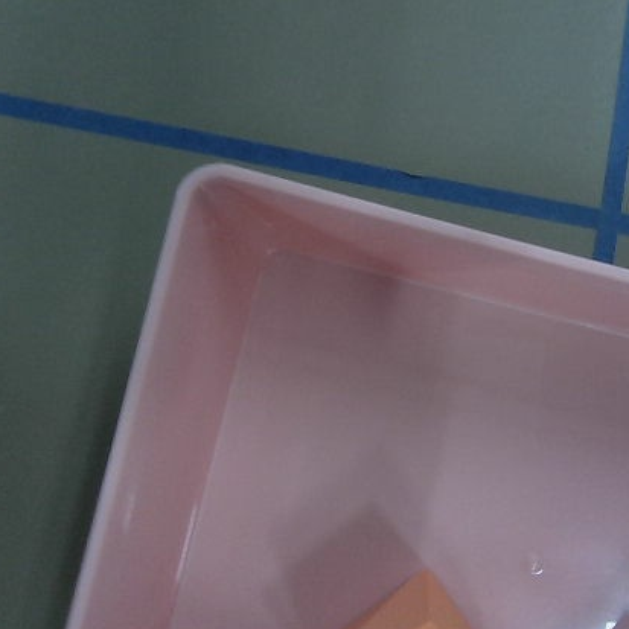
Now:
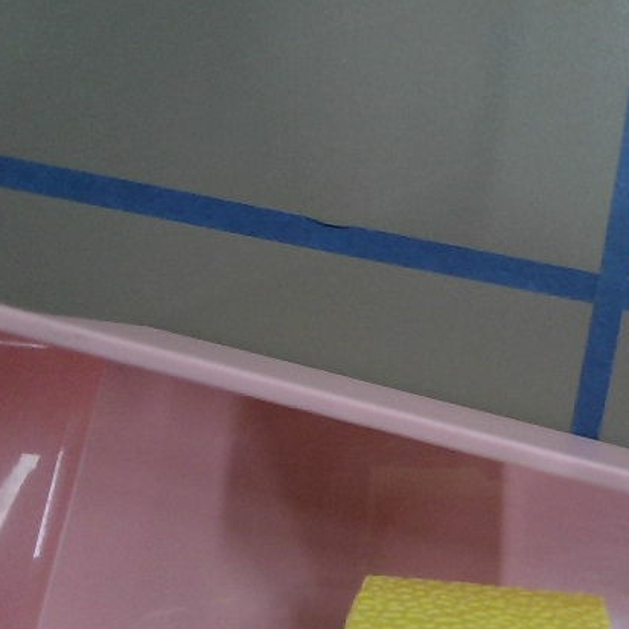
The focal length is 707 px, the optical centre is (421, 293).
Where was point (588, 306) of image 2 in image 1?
[593, 232]
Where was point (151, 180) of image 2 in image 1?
[290, 146]
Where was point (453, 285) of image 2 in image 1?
[498, 217]
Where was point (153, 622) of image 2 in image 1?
[291, 453]
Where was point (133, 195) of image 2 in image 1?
[277, 156]
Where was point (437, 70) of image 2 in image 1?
[486, 70]
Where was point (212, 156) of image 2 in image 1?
[332, 129]
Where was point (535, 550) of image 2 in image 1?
[559, 401]
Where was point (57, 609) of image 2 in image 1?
[224, 445]
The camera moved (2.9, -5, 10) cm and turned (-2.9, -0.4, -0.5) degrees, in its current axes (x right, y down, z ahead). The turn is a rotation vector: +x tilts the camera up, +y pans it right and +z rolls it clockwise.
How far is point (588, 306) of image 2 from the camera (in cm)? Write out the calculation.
In image 1: (593, 232)
Lens distortion: small
Corrected for the turn = (593, 232) rotated by (2.9, 0.4, 0.5) degrees = (600, 197)
Parallax in y = 197 - 306 = -109 px
Pixels from centre = 197 - 293 = -96 px
Depth = (focal length × move down - pixels from centre × move ahead) / parallax = (707 × (-5) - (-96) × 10) / (-109) = (-3535 - (-960)) / (-109) = -2575 / (-109) = 23.6 cm
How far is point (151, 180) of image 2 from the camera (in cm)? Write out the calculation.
In image 1: (290, 146)
Lens distortion: small
Corrected for the turn = (290, 146) rotated by (2.9, 0.4, 0.5) degrees = (295, 107)
Parallax in x = 295 - 151 = 144 px
Pixels from centre = 295 - 421 = -126 px
Depth = (focal length × move right - pixels from centre × move ahead) / parallax = (707 × 2.9 - (-126) × 10) / 144 = (2050.3 - (-1260)) / 144 = 3310.3 / 144 = 23.0 cm
